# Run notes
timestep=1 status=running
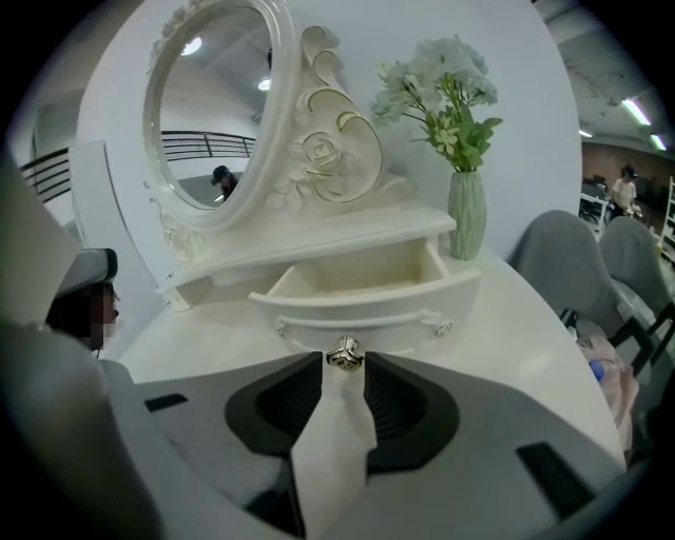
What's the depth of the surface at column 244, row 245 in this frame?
Estimated at 29.1 cm.

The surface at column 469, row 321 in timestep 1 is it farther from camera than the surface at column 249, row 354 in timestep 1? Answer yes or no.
no

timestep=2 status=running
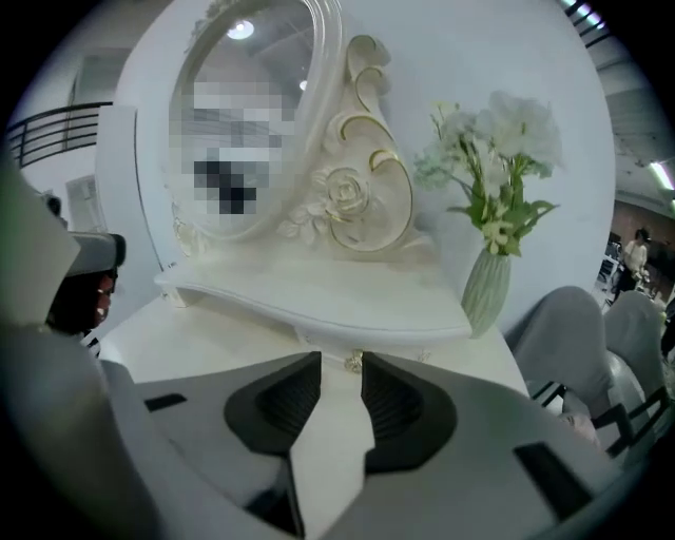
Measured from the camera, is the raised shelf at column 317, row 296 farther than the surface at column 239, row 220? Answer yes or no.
no

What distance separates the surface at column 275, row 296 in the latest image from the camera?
17.9 cm from the camera.

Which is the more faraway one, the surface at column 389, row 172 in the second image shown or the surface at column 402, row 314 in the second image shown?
The surface at column 389, row 172 in the second image shown.

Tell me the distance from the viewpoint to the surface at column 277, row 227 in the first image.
Approximately 28.8 cm.

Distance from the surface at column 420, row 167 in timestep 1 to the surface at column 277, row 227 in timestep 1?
That's roughly 26.8 cm.

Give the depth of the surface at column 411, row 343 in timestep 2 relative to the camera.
It's about 11.1 cm away.

